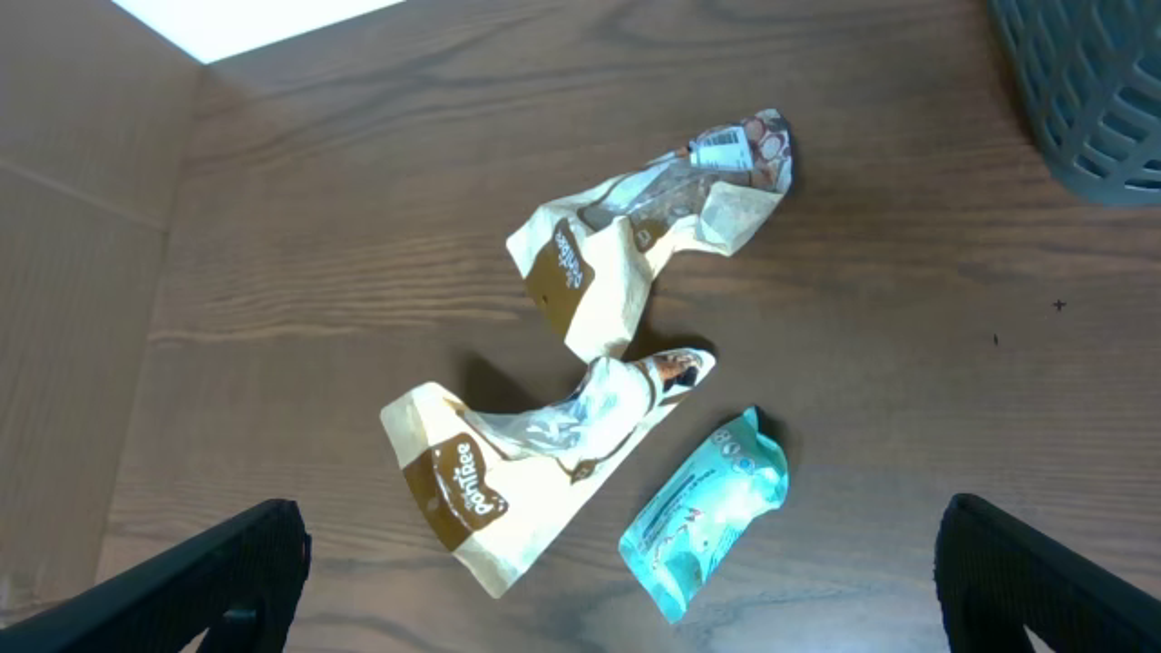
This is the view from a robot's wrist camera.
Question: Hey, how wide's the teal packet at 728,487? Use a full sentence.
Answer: The width across the teal packet at 728,487 works out to 0.051m.

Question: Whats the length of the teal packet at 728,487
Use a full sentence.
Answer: Measured end to end, the teal packet at 728,487 is approximately 0.116m.

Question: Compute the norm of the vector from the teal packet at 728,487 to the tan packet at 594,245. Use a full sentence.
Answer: The distance from the teal packet at 728,487 to the tan packet at 594,245 is 0.172m.

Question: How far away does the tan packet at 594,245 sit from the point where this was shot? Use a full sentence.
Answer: The camera sees the tan packet at 594,245 at a depth of 0.388m.

